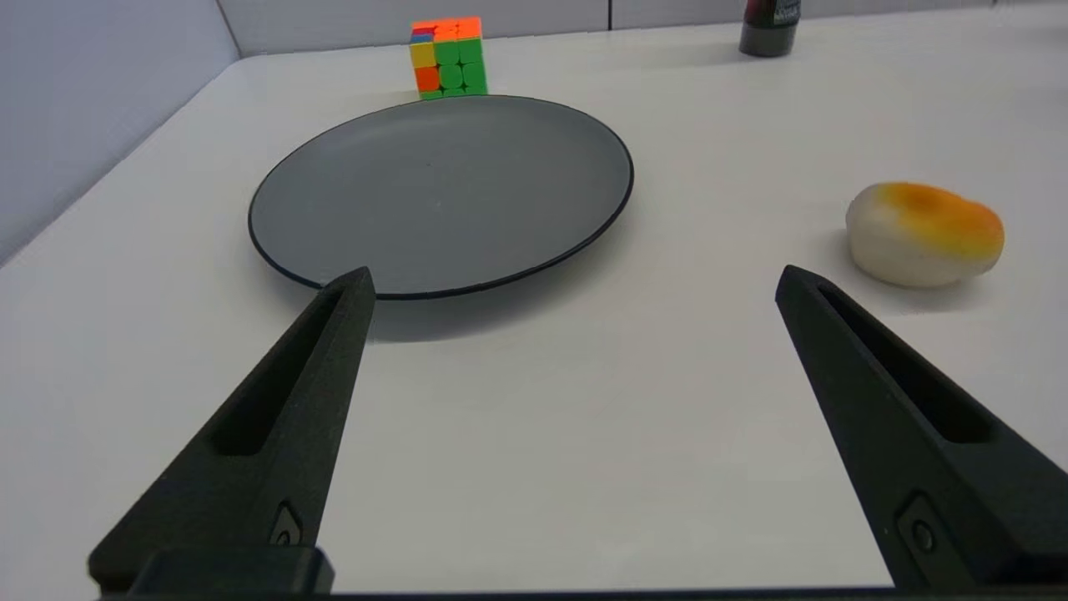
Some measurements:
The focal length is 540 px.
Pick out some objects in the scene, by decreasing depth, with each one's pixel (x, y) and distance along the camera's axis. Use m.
1. rubik's cube: [446, 56], 0.411 m
2. gray round plate: [450, 196], 0.334 m
3. white and orange bun: [902, 234], 0.246 m

